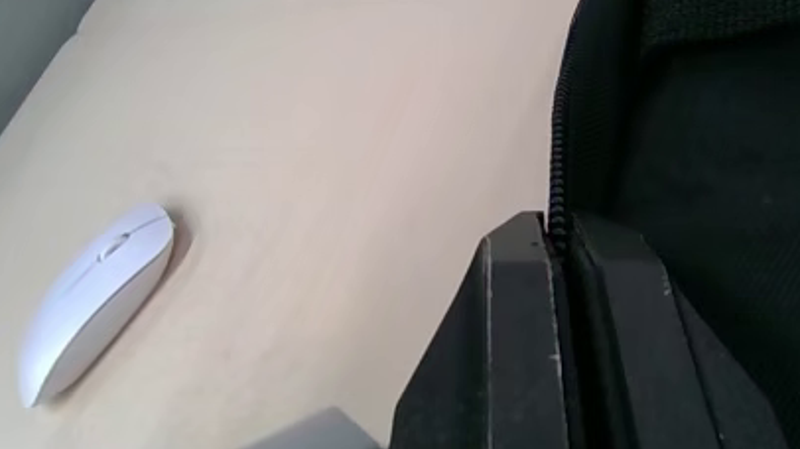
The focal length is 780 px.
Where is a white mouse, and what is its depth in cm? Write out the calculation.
Position in the image: (103, 288)
Edges: (20, 383), (168, 214)
Apparent span = √((168 − 20)² + (383 − 214)²) = 225 px
Real span ≈ 9.6 cm
Depth = focal length × real span / apparent span = 780 × 9.6 / 225 = 33.3 cm
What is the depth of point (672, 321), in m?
0.07
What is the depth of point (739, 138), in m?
0.11
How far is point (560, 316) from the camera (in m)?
0.07
